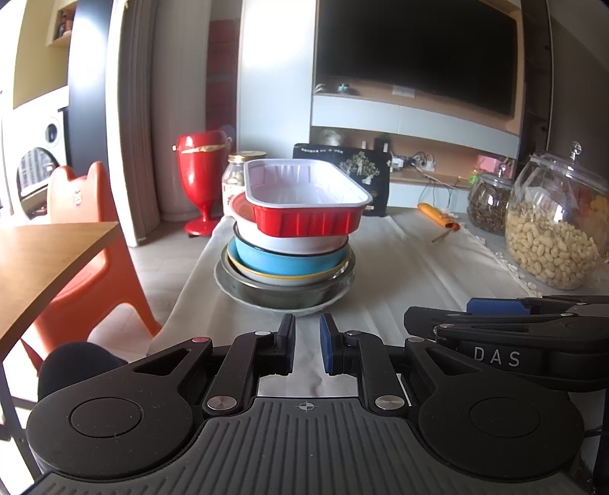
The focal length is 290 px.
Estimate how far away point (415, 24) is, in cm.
140.2
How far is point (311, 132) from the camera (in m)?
1.77
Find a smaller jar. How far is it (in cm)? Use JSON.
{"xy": [489, 195], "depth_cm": 63.3}
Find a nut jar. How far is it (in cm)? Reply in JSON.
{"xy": [538, 222], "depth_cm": 42.5}
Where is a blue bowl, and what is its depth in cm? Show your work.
Location: (257, 258)
Edge pixels: (235, 246), (340, 262)
Size in the image = √((340 - 235)² + (262 - 246)²) = 106 px
Actual size ≈ 12.0 cm
Distance from the camera = focal length × actual size / size in the image = 290 × 12.0 / 106 = 32.8 cm
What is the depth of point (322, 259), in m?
0.31
